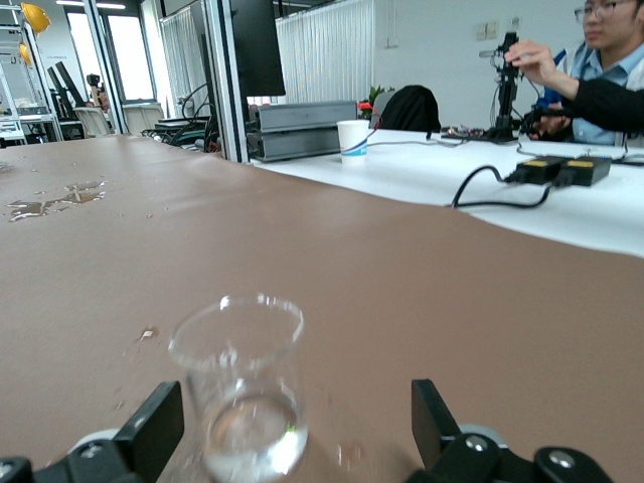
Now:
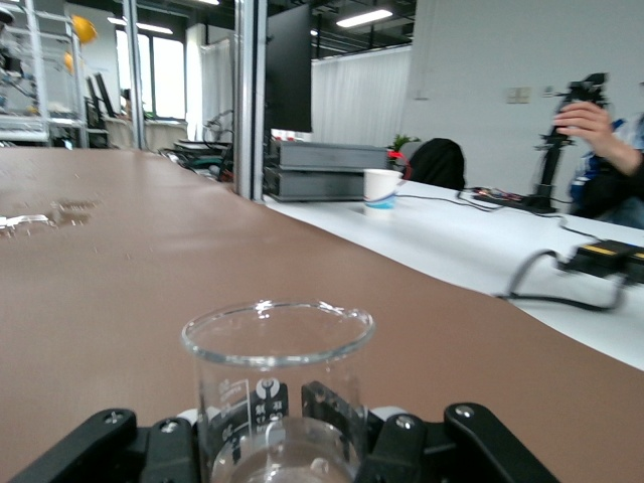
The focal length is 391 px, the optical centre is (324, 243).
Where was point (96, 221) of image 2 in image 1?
[109, 196]
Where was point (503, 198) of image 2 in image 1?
[468, 134]
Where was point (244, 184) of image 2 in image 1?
[231, 150]
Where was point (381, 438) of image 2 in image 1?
on the gripper
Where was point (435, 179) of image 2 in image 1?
[410, 125]
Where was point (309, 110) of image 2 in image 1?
[280, 73]
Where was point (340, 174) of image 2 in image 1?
[316, 130]
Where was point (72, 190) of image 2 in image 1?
[77, 176]
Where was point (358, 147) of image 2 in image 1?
[329, 103]
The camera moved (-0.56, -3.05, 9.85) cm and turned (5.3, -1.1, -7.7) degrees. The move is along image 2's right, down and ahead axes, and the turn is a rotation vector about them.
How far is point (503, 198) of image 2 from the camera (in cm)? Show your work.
Same point in image 1: (468, 134)
Lens distortion: small
Corrected for the turn = (468, 134) rotated by (-5.3, 1.1, 7.7) degrees = (485, 192)
Disparity in x = 485 - 503 = -18 px
Pixels from centre = 485 - 324 = 161 px
Depth = (focal length * move right - pixels from centre * move ahead) / disparity = (391 * (-0.56) - 161 * 9.85) / (-18) = (-218.96 - 1585.85) / (-18) = -1804.81 / (-18) = 100.3 cm
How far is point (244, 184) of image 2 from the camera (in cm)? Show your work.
Same point in image 1: (231, 150)
Lens distortion: small
Corrected for the turn = (231, 150) rotated by (-5.3, 1.1, 7.7) degrees = (251, 177)
Disparity in x = 251 - 244 = 7 px, too small to triangulate
Depth ~ 69.4 cm
